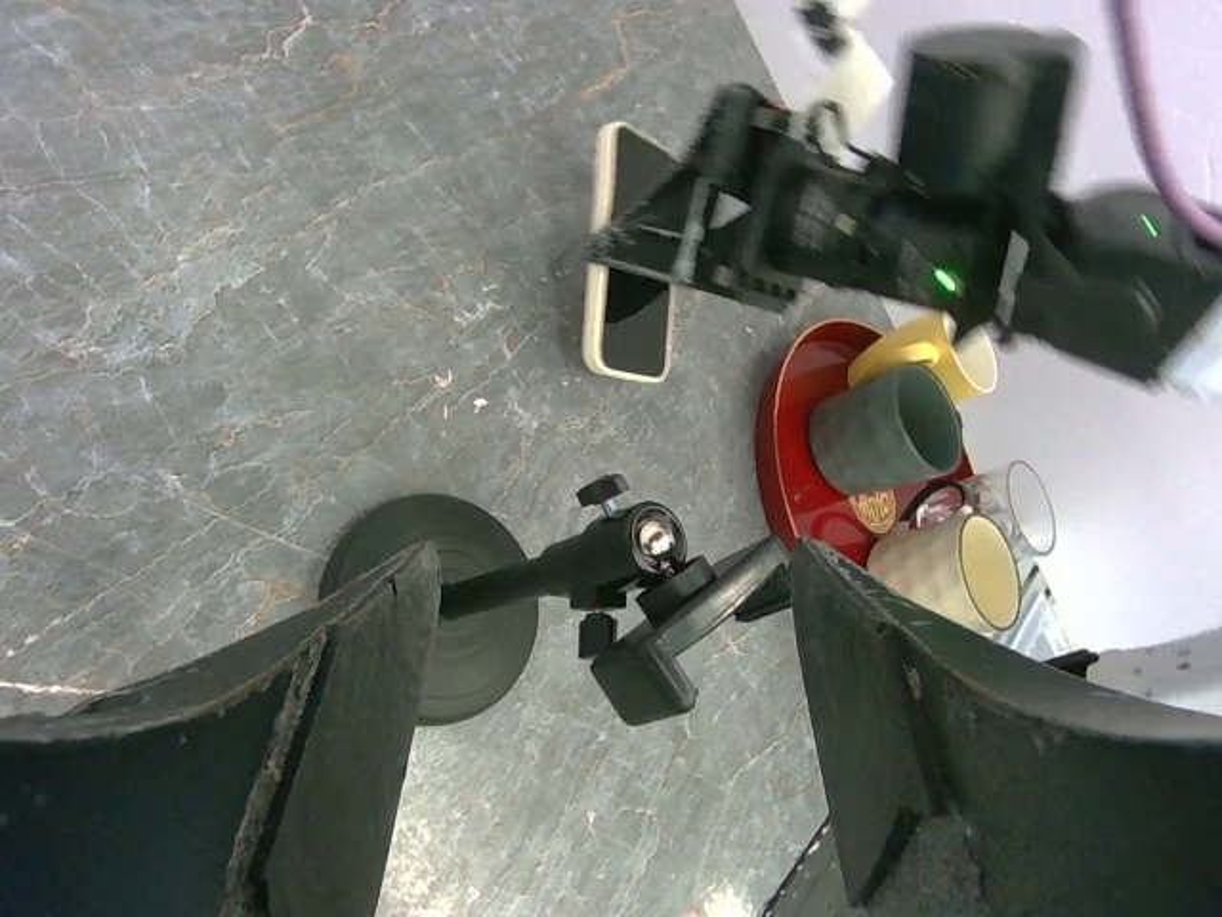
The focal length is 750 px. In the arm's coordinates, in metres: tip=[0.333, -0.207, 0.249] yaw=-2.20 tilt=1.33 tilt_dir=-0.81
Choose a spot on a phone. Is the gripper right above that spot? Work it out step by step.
Phone: at (625, 335)
Going straight down, the gripper lands at: (296, 673)
Error right in the picture ≈ 0.157 m
Error up in the picture ≈ 0.213 m
Picture right, in the arm's axes = (cos(yaw), sin(yaw)) = (cos(-2.20), sin(-2.20)) = (-0.589, -0.808)
Picture up, in the arm's axes = (-sin(yaw), cos(yaw)) = (0.808, -0.589)
Move = error right × picture right + error up × picture up = 0.157 × (-0.589, -0.808) + 0.213 × (0.808, -0.589) = (0.080, -0.252) m
Goal = tip + move = (0.333, -0.207) + (0.080, -0.252) = (0.413, -0.459) m
Distance to move = √(0.080² + (-0.252)²) = 0.264 m
Lined up (within 0.02 m)? 0.264 ≥ 0.02, so no
